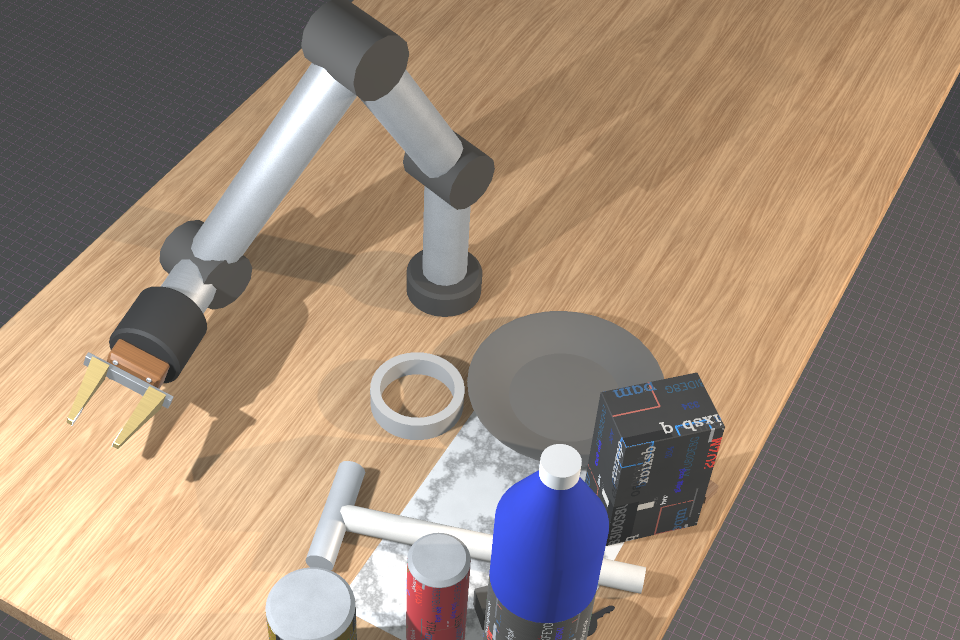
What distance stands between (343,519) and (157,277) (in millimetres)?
396

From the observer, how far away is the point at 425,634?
121.0 centimetres

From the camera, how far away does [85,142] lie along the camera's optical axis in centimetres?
287.8

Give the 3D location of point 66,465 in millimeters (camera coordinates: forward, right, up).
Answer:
(1371, -404, -142)

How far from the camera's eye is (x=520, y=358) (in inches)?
58.26

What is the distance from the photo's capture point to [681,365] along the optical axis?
1.49 meters

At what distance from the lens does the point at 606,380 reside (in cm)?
146.9

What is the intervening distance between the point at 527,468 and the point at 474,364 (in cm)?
12.8

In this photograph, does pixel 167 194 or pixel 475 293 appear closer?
pixel 475 293

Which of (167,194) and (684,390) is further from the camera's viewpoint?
(167,194)

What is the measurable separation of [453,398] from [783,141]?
601 mm

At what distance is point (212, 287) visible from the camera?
4.486 ft

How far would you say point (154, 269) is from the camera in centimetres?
155.1

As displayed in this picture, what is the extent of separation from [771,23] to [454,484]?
88.4cm

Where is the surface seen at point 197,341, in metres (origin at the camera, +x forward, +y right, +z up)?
(1.331, -0.268, -0.020)

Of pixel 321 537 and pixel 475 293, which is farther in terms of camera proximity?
pixel 475 293

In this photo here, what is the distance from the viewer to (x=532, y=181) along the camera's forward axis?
5.497 ft
